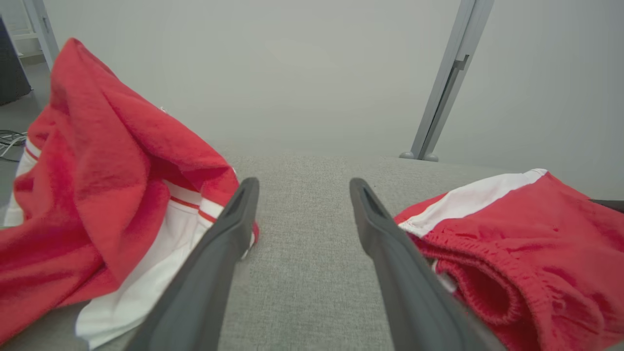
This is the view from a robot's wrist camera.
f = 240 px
Is it the case that the surface at (131, 150) lies farther from the camera than the surface at (530, 86)?
No.
distance camera the surface at (113, 282)
Answer in a sentence.
That's 0.139 m.
does the surface at (337, 199) sit closer to the lens than the surface at (73, 215) does
No.
